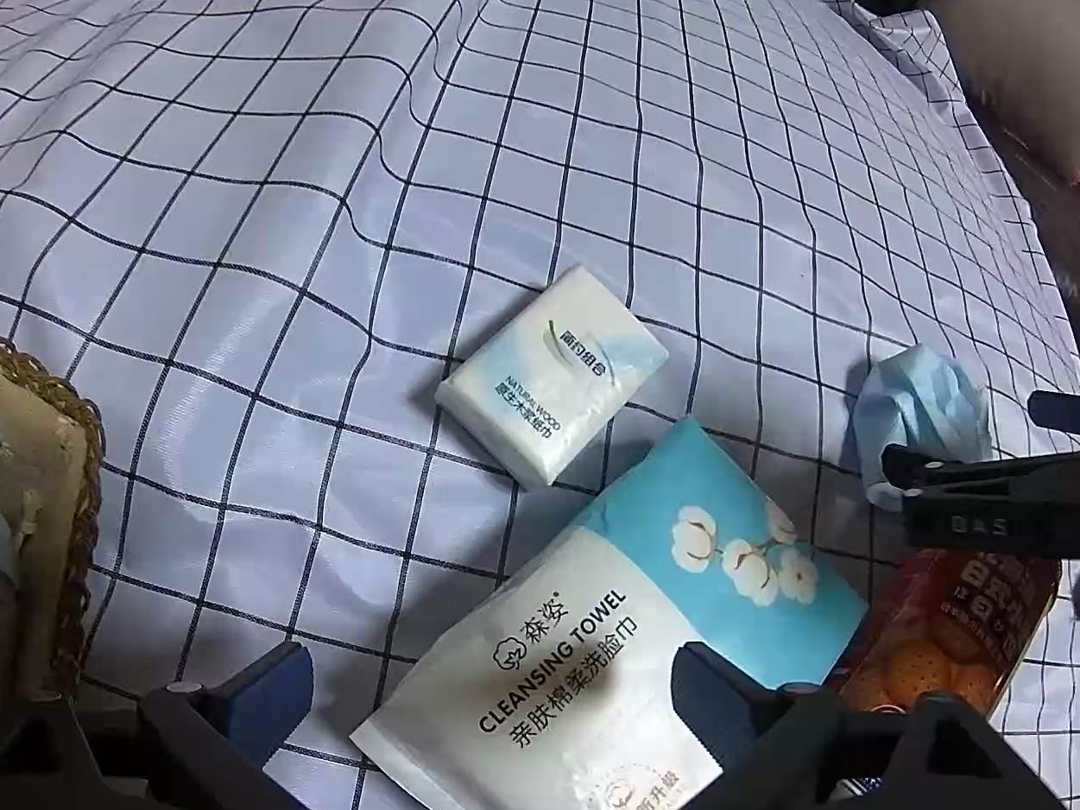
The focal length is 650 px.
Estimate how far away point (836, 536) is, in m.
0.260
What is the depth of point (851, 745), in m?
0.081
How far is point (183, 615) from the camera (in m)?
0.201
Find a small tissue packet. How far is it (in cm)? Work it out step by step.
Location: (565, 365)
Endpoints: (504, 328), (603, 425)
Size in the image = √((603 - 504)² + (425 - 328)²) = 139 px
Real size ≈ 4.9 cm
Distance = focal length · real size / size in the image = 650 · 4.9 / 139 = 22.9 cm
